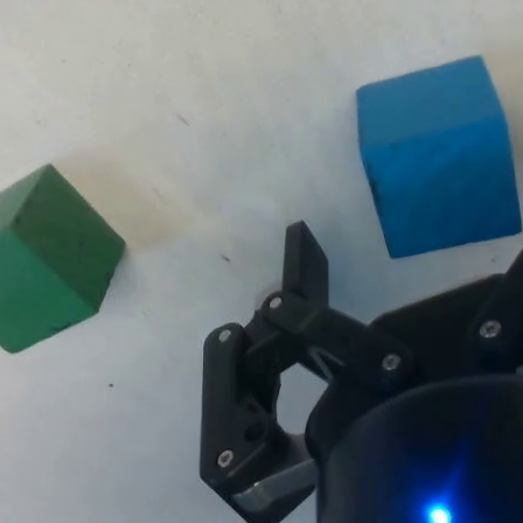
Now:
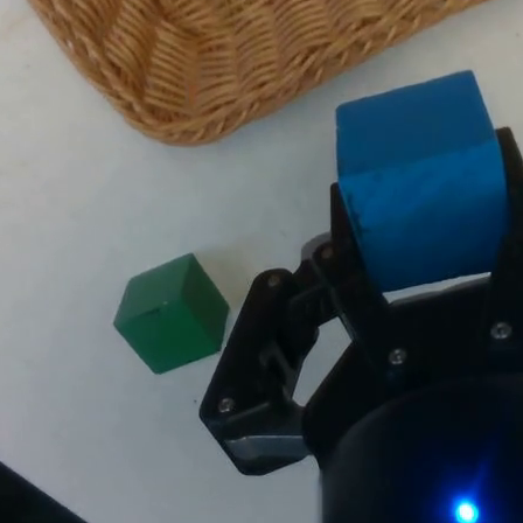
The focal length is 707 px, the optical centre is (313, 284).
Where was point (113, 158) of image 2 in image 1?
out of view
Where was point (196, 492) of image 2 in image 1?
[143, 498]
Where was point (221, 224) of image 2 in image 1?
[82, 111]
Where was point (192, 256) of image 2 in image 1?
[49, 168]
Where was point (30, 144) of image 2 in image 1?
out of view
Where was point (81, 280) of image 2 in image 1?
out of view
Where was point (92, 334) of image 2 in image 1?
out of view
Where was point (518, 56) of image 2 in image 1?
out of view
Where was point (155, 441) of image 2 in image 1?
[72, 438]
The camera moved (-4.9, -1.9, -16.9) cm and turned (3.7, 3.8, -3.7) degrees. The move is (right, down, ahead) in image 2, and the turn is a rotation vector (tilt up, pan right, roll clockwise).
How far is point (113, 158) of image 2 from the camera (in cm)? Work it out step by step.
In image 1: out of view, so can't triangulate
Depth: about 43.1 cm
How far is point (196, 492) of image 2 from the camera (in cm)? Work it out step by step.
In image 1: (143, 498)
Lens distortion: small
Corrected for the turn = (143, 498) rotated by (-3.7, -3.8, 3.7) degrees = (73, 540)
Disparity in x = 73 - 196 = -123 px
Pixels from centre = 73 - 313 = -240 px
Depth = (focal length * move right - pixels from centre * move ahead) / disparity = (707 * (-4.9) - (-240) * (-16.9)) / (-123) = (-3464.3 - 4056) / (-123) = -7520.3 / (-123) = 61.1 cm
